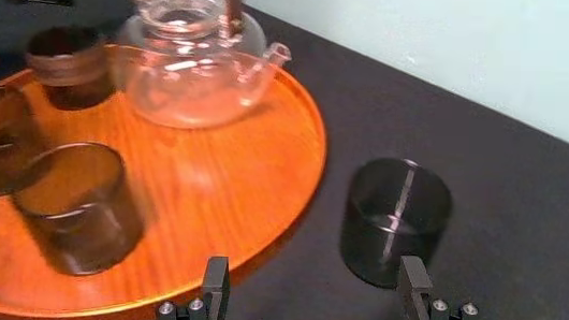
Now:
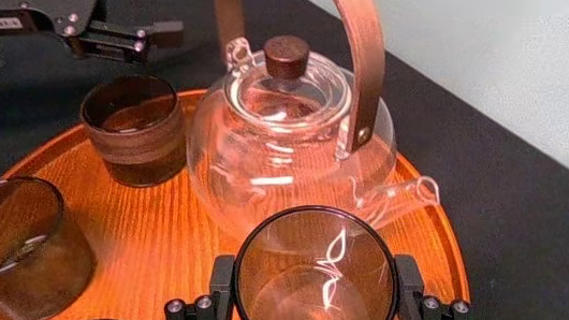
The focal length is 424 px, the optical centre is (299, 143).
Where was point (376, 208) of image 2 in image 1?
[254, 81]
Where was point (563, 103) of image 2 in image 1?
[381, 22]
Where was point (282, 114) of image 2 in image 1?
[182, 21]
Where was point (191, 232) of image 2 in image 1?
[124, 129]
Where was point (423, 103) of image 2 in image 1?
[292, 41]
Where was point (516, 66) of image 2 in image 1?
[349, 3]
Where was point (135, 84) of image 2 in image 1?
[63, 32]
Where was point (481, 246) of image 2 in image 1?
[335, 113]
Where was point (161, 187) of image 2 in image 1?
[95, 107]
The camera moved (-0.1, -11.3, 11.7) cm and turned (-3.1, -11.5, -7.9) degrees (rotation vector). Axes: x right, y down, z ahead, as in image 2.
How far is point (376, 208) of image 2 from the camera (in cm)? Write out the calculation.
Same point in image 1: (254, 81)
Lens distortion: small
Corrected for the turn = (254, 81) rotated by (3.1, 11.5, 7.9) degrees = (350, 58)
Shift in y = 58 - 208 = -150 px
Pixels from centre = 58 - 143 = -85 px
Depth = (focal length * move down - pixels from centre * move ahead) / shift = (424 * (-11.3) - (-85) * 11.7) / (-150) = (-4791.2 - (-994.5)) / (-150) = -3796.7 / (-150) = 25.3 cm
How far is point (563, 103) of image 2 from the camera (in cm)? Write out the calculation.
Same point in image 1: (381, 22)
Lens distortion: small
Corrected for the turn = (381, 22) rotated by (3.1, 11.5, 7.9) degrees = (496, 7)
Shift in y = 7 - 103 = -96 px
Pixels from centre = 7 - 143 = -136 px
Depth = (focal length * move down - pixels from centre * move ahead) / shift = (424 * (-11.3) - (-136) * 11.7) / (-96) = (-4791.2 - (-1591.2)) / (-96) = -3200 / (-96) = 33.3 cm
